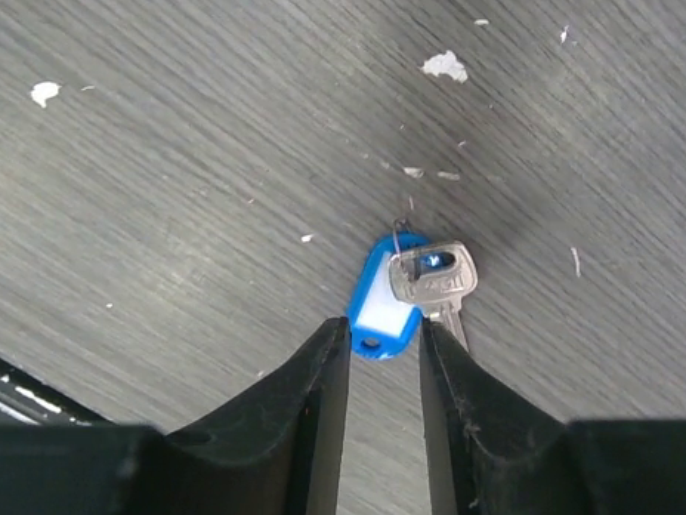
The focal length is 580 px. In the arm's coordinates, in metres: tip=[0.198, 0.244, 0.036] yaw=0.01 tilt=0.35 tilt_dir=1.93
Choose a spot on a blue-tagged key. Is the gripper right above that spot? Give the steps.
Blue-tagged key: pixel (407, 287)
Going straight down, the gripper lands at: (394, 279)
Error right in the picture ≈ 0.004 m
Error up in the picture ≈ -0.002 m
Picture right, in the arm's axes = (cos(yaw), sin(yaw)) = (cos(0.01), sin(0.01)) = (1.000, 0.010)
Picture up, in the arm's axes = (-sin(yaw), cos(yaw)) = (-0.010, 1.000)
Move = error right × picture right + error up × picture up = 0.004 × (1.000, 0.010) + (-0.002) × (-0.010, 1.000) = (0.004, -0.002) m
Goal = tip + move = (0.198, 0.244) + (0.004, -0.002) = (0.202, 0.242) m
Distance to move = √(0.004² + (-0.002)²) = 0.004 m
Lined up (within 0.02 m)? 0.004 < 0.02, so yes
